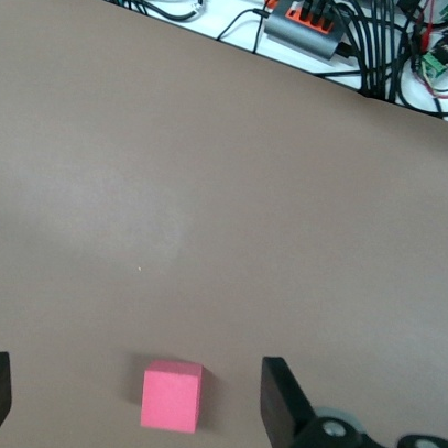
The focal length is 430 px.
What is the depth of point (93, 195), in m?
0.57
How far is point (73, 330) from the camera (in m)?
0.55
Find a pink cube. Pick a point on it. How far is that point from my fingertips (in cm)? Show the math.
Where the fingertips would meet: at (136, 379), depth ≈ 16.4 cm
Pink cube: at (173, 383), depth ≈ 46.0 cm
Forward = object depth - fingertip depth = 46.0 - 16.4 = 29.6 cm
Right of the fingertips ≈ 2.1 cm
Down from the fingertips ≈ 11.7 cm
Total distance = √(forward² + right² + down²) = √(29.6² + 2.1² + 11.7²) = 31.9 cm
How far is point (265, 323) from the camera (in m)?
0.51
